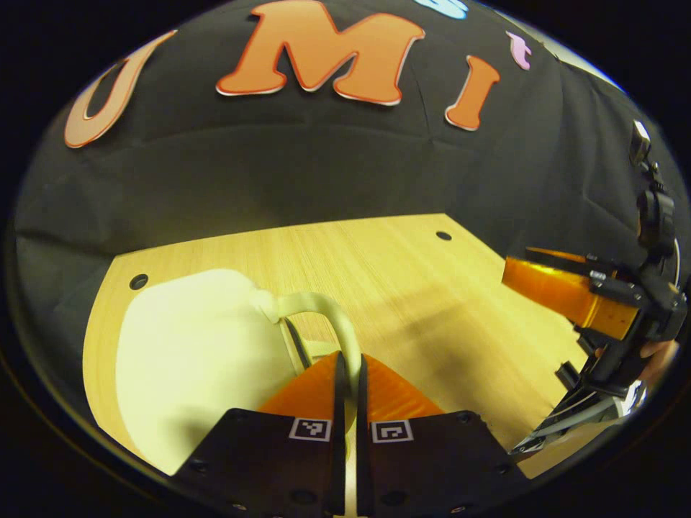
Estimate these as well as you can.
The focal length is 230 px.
From where this photo was taken, how far away is the surface at column 289, row 210 (centimeters)? Just the number. 51.9
How far off is the surface at column 335, row 429 from the surface at column 255, row 126 (centimeters)? Just the number. 47.7
How much farther off is the surface at column 340, row 149 than the surface at column 255, row 126 (centimeters)? Just the number. 9.6
please estimate depth for the surface at column 335, row 429
Use centimeters. Just the number. 6.1
the depth at the surface at column 394, row 376 (centimeters)? Just the number. 10.7
Quick one: depth of the surface at column 322, row 197 (centimeters)? Just the number. 52.0
Camera distance of the surface at column 325, row 213 (centimeters)? Just the number. 55.9
